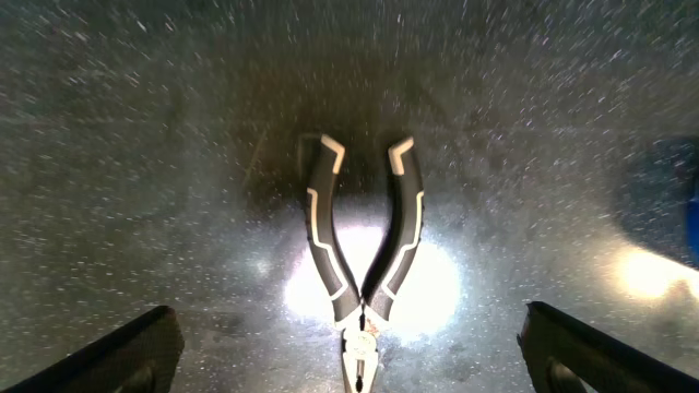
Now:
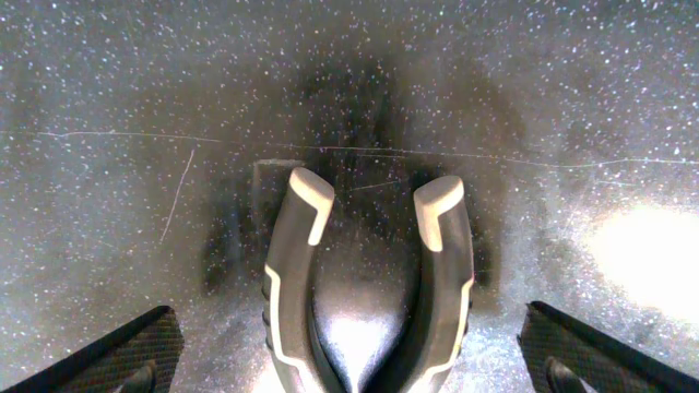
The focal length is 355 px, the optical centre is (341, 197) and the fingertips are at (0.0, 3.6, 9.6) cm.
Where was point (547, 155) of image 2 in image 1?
[459, 127]
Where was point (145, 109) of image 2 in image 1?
[240, 108]
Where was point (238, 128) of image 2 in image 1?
[290, 117]
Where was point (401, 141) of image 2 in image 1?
[379, 121]
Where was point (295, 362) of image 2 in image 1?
[326, 246]
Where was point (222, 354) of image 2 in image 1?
[277, 257]
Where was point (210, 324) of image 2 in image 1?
[270, 237]
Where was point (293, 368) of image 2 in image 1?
[324, 250]
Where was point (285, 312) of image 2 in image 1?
[320, 214]
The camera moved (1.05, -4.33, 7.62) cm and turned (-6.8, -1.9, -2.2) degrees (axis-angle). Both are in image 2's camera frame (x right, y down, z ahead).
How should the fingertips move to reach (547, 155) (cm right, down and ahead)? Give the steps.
Same point in image 1: (459, 127)
Lens distortion: small
With the camera's turn undone = (459, 127) rotated by (6.8, 1.9, 2.2) degrees = (480, 86)
Parallax in y = 86 - 155 = -69 px
Pixels from centre = 86 - 197 = -111 px
Depth = (focal length × move down - pixels from centre × move ahead) / parallax = (355 × (-4.33) - (-111) × 7.62) / (-69) = (-1537.15 - (-845.82)) / (-69) = -691.33 / (-69) = 10.0 cm
Right of the camera = (x - centre x) × depth / focal length = (547 - 341) × 10.0 / 355 = 5.8 cm
Down from the camera = (y - centre y) × depth / focal length = (155 - 197) × 10.0 / 355 = -1.2 cm
From the fingertips = (right, down, depth) - fingertips = (5.8, -1.2, 10.0) - (0.0, 3.6, 9.6) = (5.8, -4.8, 0.4) cm
If I closed now, would that point be between the fingertips? no
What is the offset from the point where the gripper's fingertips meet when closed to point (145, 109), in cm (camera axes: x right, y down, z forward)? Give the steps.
Same point in image 1: (240, 108)
Lens distortion: small
With the camera's turn undone = (240, 108) rotated by (6.8, 1.9, 2.2) degrees = (253, 59)
Parallax in x = 253 - 145 = 108 px
Pixels from centre = 253 - 341 = -88 px
Depth = (focal length × move right - pixels from centre × move ahead) / parallax = (355 × 1.05 - (-88) × 7.62) / 108 = (372.75 - (-670.56)) / 108 = 1043.31 / 108 = 9.7 cm
Right of the camera = (x - centre x) × depth / focal length = (145 - 341) × 9.7 / 355 = -5.4 cm
Down from the camera = (y - centre y) × depth / focal length = (109 - 197) × 9.7 / 355 = -2.4 cm
From the fingertips = (right, down, depth) - fingertips = (-5.4, -2.4, 9.7) - (0.0, 3.6, 9.6) = (-5.4, -6.0, 0.1) cm
If I closed now, would that point be between the fingertips? no
